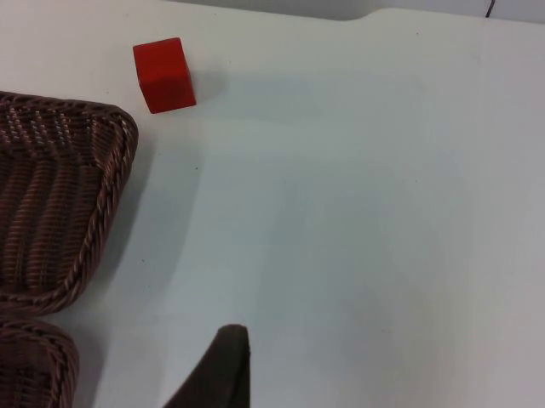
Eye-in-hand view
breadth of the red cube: 2 in
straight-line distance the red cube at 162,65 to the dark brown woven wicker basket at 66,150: 5 in
